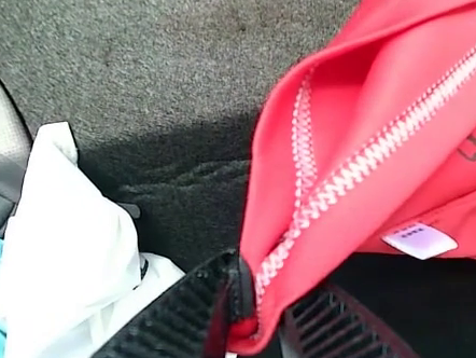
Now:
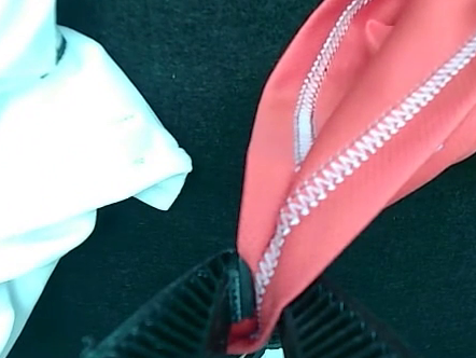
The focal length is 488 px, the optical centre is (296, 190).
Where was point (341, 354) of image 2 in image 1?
on the gripper
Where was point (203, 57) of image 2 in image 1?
hidden
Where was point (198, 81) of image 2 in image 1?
hidden
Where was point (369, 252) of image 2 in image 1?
out of view
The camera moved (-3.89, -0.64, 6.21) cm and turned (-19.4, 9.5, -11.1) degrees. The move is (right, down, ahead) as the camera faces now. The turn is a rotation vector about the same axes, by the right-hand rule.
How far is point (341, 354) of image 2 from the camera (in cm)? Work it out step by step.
Same point in image 1: it moves with the camera, so can't triangulate
Estimated depth ≈ 9.3 cm
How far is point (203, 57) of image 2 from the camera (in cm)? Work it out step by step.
Same point in image 1: hidden, so can't triangulate
Estimated depth ≈ 18.4 cm
